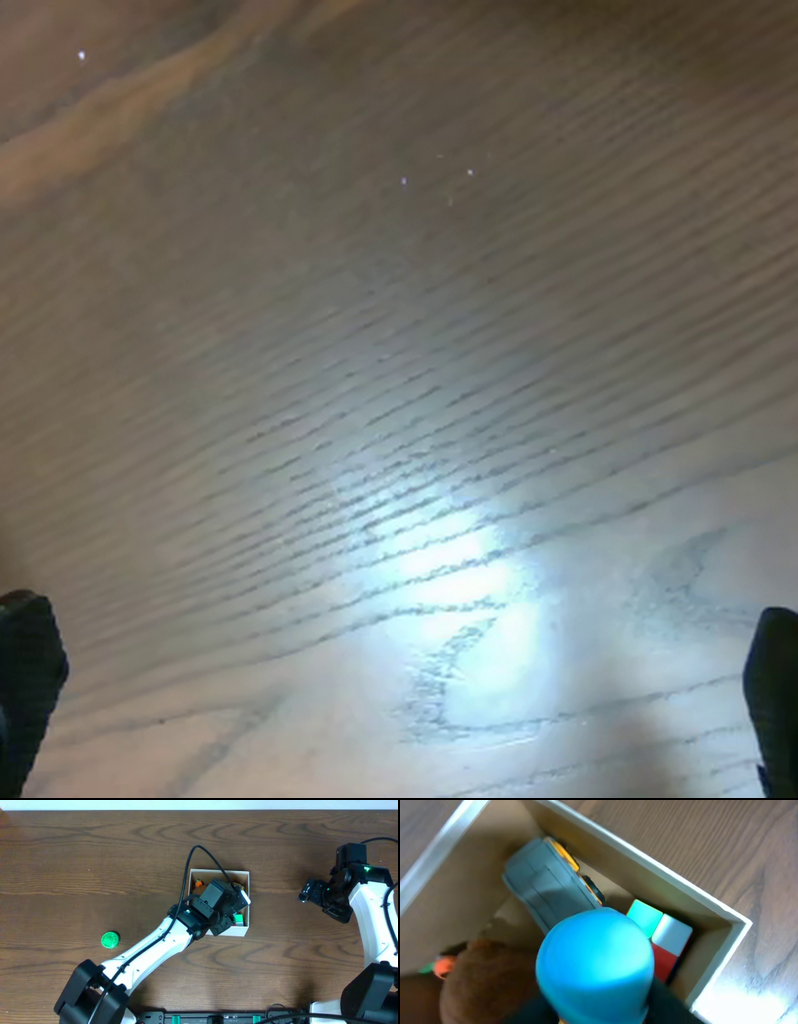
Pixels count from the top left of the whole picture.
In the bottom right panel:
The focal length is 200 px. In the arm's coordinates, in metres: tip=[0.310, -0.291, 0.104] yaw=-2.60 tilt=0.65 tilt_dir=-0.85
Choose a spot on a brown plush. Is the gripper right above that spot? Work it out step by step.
Brown plush: pixel (481, 977)
Where the gripper would land: (598, 984)
Offset right in the picture ≈ -0.091 m
Offset up in the picture ≈ -0.005 m (measured parallel to the ground, though from here the point appears above the landing spot)
Picture right, in the arm's axes = (cos(yaw), sin(yaw)) = (cos(-2.60), sin(-2.60)) = (-0.857, -0.516)
Picture up, in the arm's axes = (-sin(yaw), cos(yaw)) = (0.516, -0.857)
Move = offset right · picture right + offset up · picture up = -0.091 · (-0.857, -0.516) + (-0.005) · (0.516, -0.857) = (0.075, 0.051) m
Goal = tip + move = (0.310, -0.291) + (0.075, 0.051) = (0.385, -0.240) m
Length of the move = √(0.075² + 0.051²) = 0.091 m
Lined up (within 0.02 m)? 0.091 ≥ 0.02, so no
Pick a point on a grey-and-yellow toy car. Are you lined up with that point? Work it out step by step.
Grey-and-yellow toy car: pixel (549, 878)
Where the gripper would land: (598, 984)
Offset right in the picture ≈ -0.042 m
Offset up in the picture ≈ 0.066 m
Picture right, in the arm's axes = (cos(yaw), sin(yaw)) = (cos(-2.60), sin(-2.60)) = (-0.857, -0.516)
Picture up, in the arm's axes = (-sin(yaw), cos(yaw)) = (0.516, -0.857)
Move = offset right · picture right + offset up · picture up = -0.042 · (-0.857, -0.516) + 0.066 · (0.516, -0.857) = (0.070, -0.035) m
Goal = tip + move = (0.310, -0.291) + (0.070, -0.035) = (0.380, -0.326) m
Length of the move = √(0.070² + (-0.035)²) = 0.078 m
Lined up (within 0.02 m)? 0.078 ≥ 0.02, so no
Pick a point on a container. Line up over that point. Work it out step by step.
Container: pixel (692, 902)
Where the gripper would land: (598, 984)
Offset right in the picture ≈ 0.052 m
Offset up in the picture ≈ 0.043 m
Picture right, in the arm's axes = (cos(yaw), sin(yaw)) = (cos(-2.60), sin(-2.60)) = (-0.857, -0.516)
Picture up, in the arm's axes = (-sin(yaw), cos(yaw)) = (0.516, -0.857)
Move = offset right · picture right + offset up · picture up = 0.052 · (-0.857, -0.516) + 0.043 · (0.516, -0.857) = (-0.022, -0.064) m
Goal = tip + move = (0.310, -0.291) + (-0.022, -0.064) = (0.288, -0.355) m
Length of the move = √((-0.022)² + (-0.064)²) = 0.068 m
Lined up before the move (within 0.02 m)? 0.068 ≥ 0.02, so no
